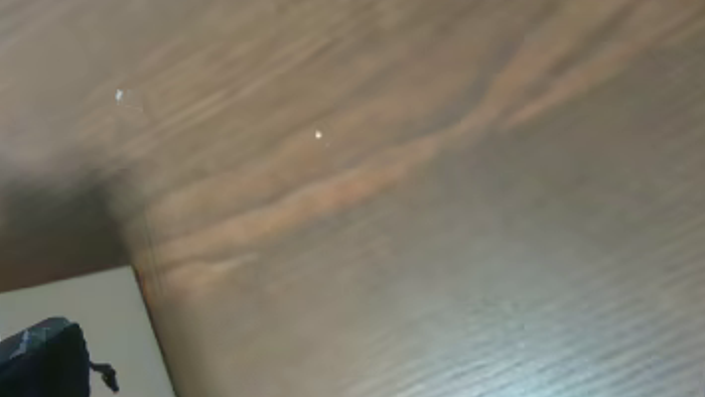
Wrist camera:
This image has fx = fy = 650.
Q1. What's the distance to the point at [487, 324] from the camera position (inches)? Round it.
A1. Close to 12 inches.

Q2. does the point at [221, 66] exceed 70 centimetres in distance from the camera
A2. no

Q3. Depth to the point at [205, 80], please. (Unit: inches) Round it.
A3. The point at [205, 80] sits about 14 inches away.

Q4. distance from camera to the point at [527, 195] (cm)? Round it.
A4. It's roughly 29 centimetres from the lens.

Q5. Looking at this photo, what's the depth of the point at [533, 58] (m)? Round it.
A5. Roughly 0.28 metres.

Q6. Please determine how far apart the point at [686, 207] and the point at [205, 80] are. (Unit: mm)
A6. 244 millimetres or so.

